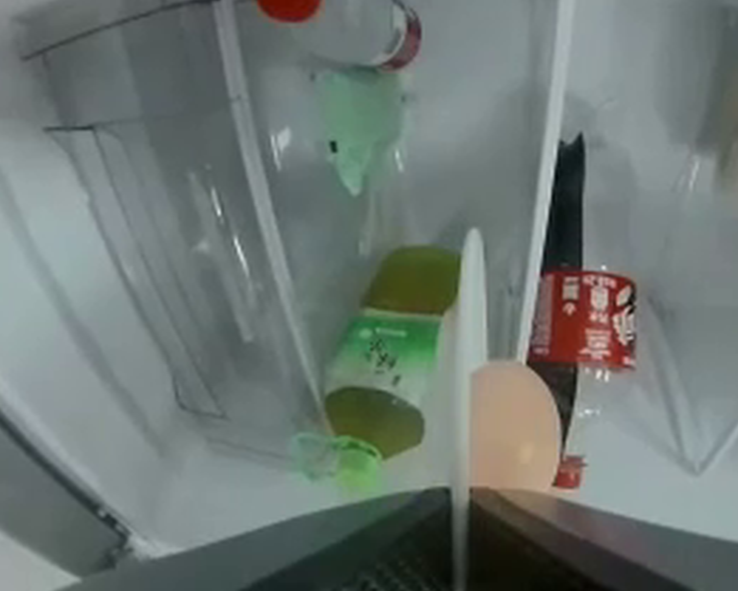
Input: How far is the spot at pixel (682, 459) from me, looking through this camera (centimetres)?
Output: 33.2 cm.
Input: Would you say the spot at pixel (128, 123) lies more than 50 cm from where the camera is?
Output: No.
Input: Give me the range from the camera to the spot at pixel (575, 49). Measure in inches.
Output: 14.6 in.
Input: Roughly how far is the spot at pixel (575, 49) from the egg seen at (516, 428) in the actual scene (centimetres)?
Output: 41.7 cm.
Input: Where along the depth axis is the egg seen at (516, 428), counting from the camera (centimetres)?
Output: 13.3 cm.
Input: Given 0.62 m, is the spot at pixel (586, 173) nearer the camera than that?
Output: Yes.
